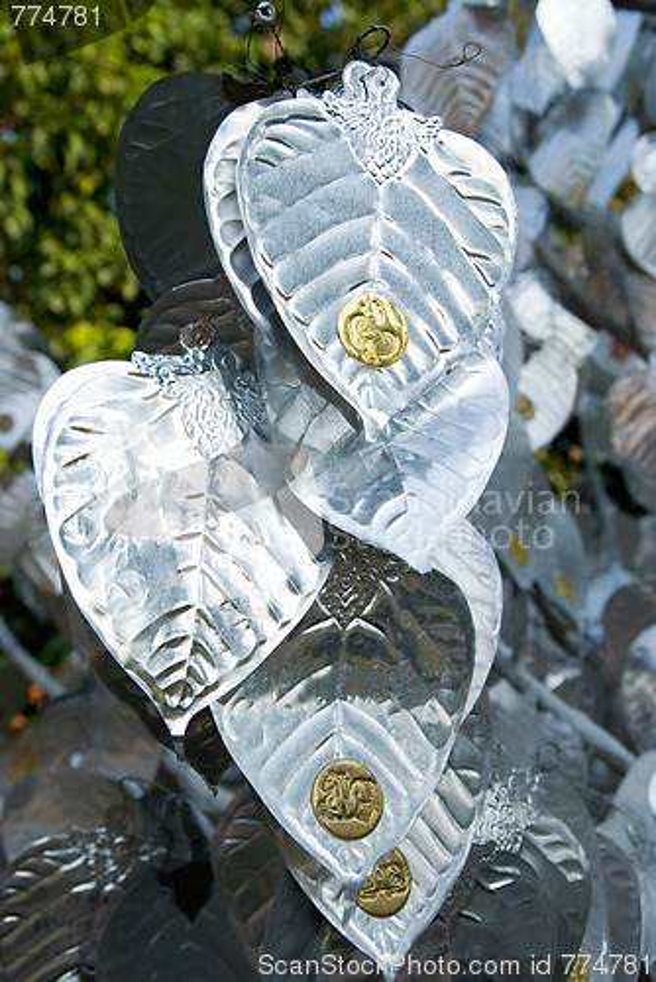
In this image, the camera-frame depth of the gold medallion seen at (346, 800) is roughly 546 millimetres.
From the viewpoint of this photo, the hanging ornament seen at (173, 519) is 547 millimetres away.
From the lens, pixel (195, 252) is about 643 millimetres away.
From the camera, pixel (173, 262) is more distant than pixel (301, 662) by 89 millimetres.
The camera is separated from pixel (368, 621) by 568 millimetres.
